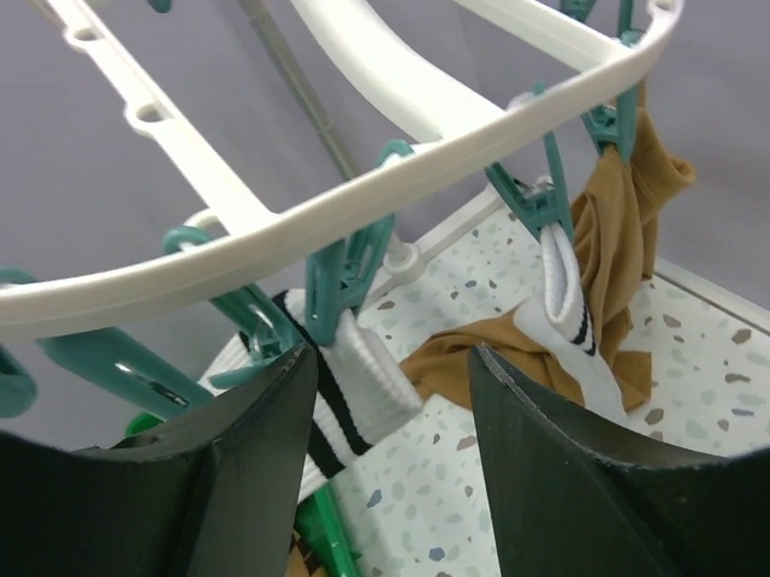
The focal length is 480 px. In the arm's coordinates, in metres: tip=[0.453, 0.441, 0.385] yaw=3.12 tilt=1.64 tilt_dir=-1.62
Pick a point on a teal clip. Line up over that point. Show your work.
Teal clip: at (341, 271)
Spot straight below the gripper: (390, 352)
Error right in the image: about -0.007 m
Error up in the image: about 0.019 m
Image right, in the arm's axes = (cos(yaw), sin(yaw)) = (cos(3.12), sin(3.12)) = (-1.000, 0.022)
Image up, in the arm's axes = (-sin(yaw), cos(yaw)) = (-0.022, -1.000)
Move = error right * image right + error up * image up = -0.007 * (-1.000, 0.022) + 0.019 * (-0.022, -1.000) = (0.007, -0.019) m
Target = tip + move = (0.453, 0.441) + (0.007, -0.019) = (0.460, 0.422) m
Distance to move = sqrt(0.007^2 + (-0.019)^2) = 0.02025 m
Lined up before the move (within 0.02 m)? 0.02025 >= 0.02, so no
